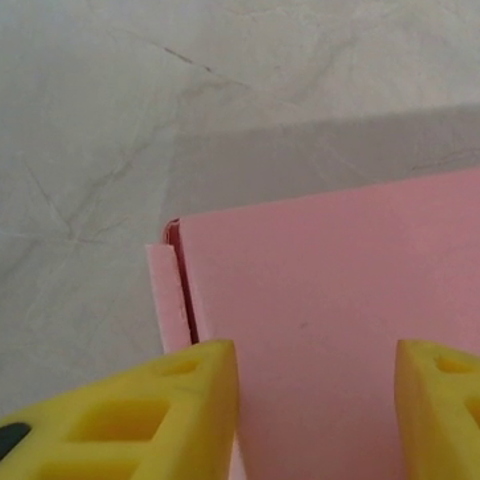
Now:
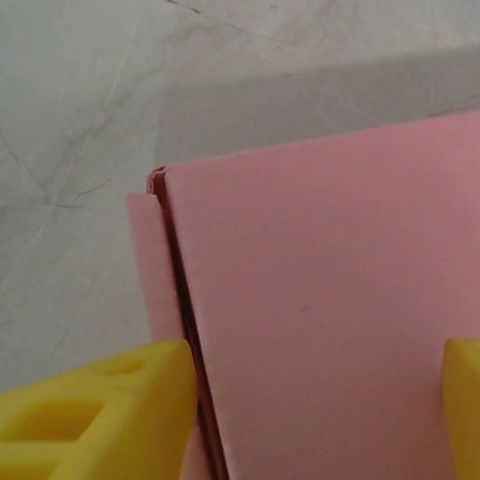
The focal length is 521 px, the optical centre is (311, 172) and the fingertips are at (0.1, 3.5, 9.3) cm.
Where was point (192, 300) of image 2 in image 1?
[198, 328]
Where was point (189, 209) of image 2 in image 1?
[199, 252]
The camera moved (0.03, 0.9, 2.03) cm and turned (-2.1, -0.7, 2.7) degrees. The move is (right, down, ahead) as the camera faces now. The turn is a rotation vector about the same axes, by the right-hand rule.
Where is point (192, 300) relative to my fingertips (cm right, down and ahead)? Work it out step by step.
In image 1: (198, 328)
Lens distortion: small
Corrected for the turn = (198, 328) rotated by (2.1, 0.7, -2.7) degrees = (213, 312)
Shift in x = 213 − 192 = 21 px
Pixels from centre = 213 − 311 = -98 px
Depth = (focal length × move right − pixels from centre × move ahead) ÷ shift = (521 × 0.03 − (-98) × 2.03) ÷ 21 = (15.63 − (-198.94)) ÷ 21 = 214.57 ÷ 21 = 10.2 cm
Right of the camera = (x − centre x) × depth ÷ focal length = (192 − 311) × 10.2 ÷ 521 = -2.3 cm
Down from the camera = (y − centre y) × depth ÷ focal length = (300 − 172) × 10.2 ÷ 521 = 2.5 cm
From the fingertips = (right, down, depth) − fingertips = (-2.3, 2.5, 10.2) − (0.1, 3.5, 9.3) = (-2.4, -1.0, 0.9) cm
Between the fingers? maybe
